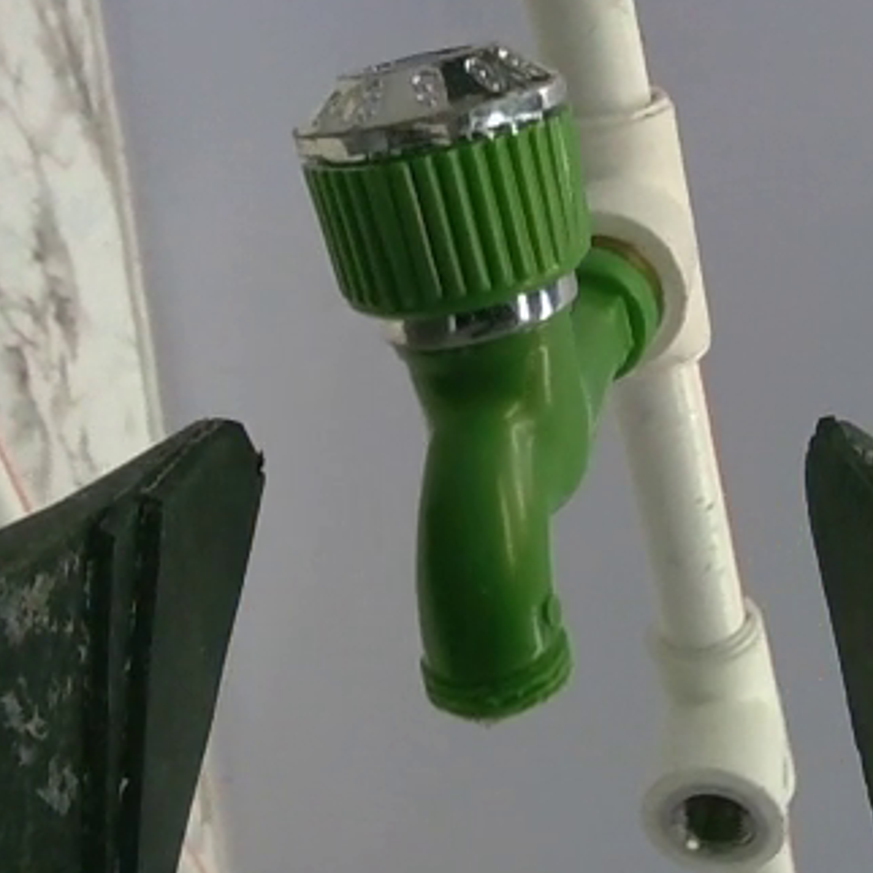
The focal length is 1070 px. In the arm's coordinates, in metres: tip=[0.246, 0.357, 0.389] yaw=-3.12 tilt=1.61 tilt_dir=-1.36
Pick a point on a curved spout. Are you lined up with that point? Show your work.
Curved spout: at (513, 405)
Going straight down, the gripper lands at: (525, 437)
Error right in the picture ~ -0.005 m
Error up in the picture ~ 0.001 m
Picture right, in the arm's axes = (cos(yaw), sin(yaw)) = (cos(-3.12), sin(-3.12)) = (-1.000, -0.022)
Picture up, in the arm's axes = (-sin(yaw), cos(yaw)) = (0.022, -1.000)
Move = error right * picture right + error up * picture up = -0.005 * (-1.000, -0.022) + 0.001 * (0.022, -1.000) = (0.005, -0.001) m
Target = tip + move = (0.246, 0.357) + (0.005, -0.001) = (0.251, 0.356) m
Length of the move = sqrt(0.005**2 + (-0.001)**2) = 0.005 m
Lined up (within 0.02 m)? 0.005 < 0.02, so yes
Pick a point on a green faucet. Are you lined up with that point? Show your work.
Green faucet: at (440, 161)
Going straight down, the gripper lands at: (525, 437)
Error right in the picture ~ -0.040 m
Error up in the picture ~ 0.010 m
Picture right, in the arm's axes = (cos(yaw), sin(yaw)) = (cos(-3.12), sin(-3.12)) = (-1.000, -0.022)
Picture up, in the arm's axes = (-sin(yaw), cos(yaw)) = (0.022, -1.000)
Move = error right * picture right + error up * picture up = -0.040 * (-1.000, -0.022) + 0.010 * (0.022, -1.000) = (0.040, -0.009) m
Target = tip + move = (0.246, 0.357) + (0.040, -0.009) = (0.286, 0.348) m
Length of the move = sqrt(0.040**2 + (-0.009)**2) = 0.041 m
Lined up (within 0.02 m)? 0.041 >= 0.02, so no
